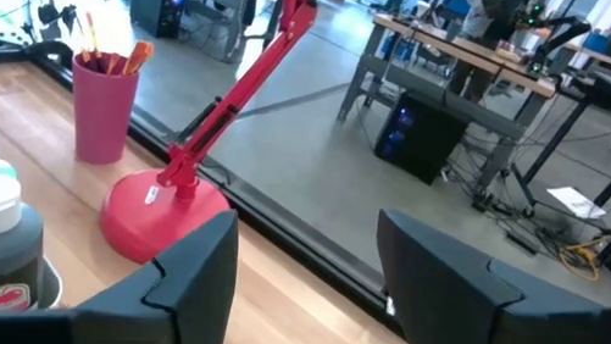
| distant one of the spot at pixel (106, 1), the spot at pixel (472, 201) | The spot at pixel (106, 1). |
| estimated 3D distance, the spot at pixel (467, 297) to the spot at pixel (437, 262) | 1 centimetre. |
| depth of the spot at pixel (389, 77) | 285 centimetres. |
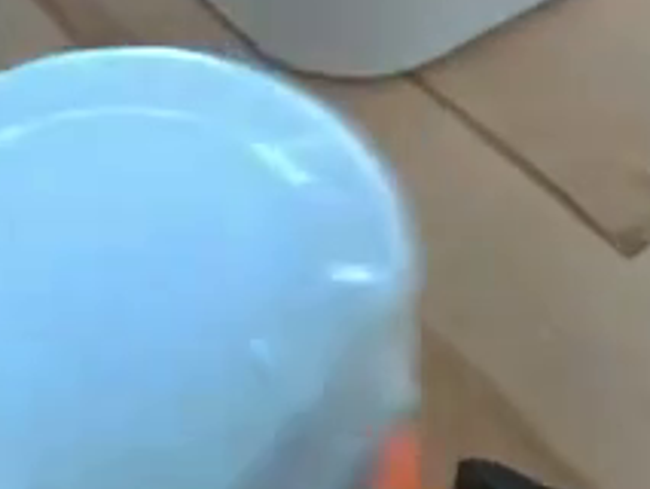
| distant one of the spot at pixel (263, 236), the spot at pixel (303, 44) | The spot at pixel (303, 44). |
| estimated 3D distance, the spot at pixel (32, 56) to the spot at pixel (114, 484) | 17 centimetres. |
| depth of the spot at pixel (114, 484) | 4 centimetres. |
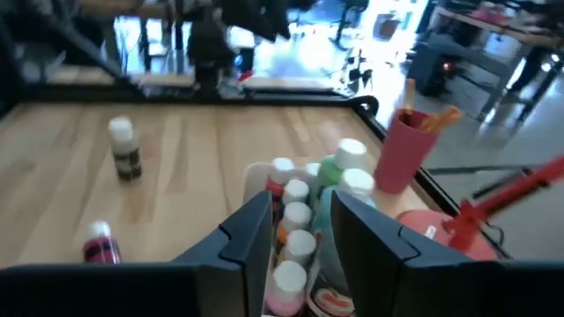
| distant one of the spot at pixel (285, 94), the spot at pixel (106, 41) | The spot at pixel (106, 41). |
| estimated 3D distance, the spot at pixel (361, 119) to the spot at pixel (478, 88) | 304 centimetres. |
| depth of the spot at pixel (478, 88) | 301 centimetres. |
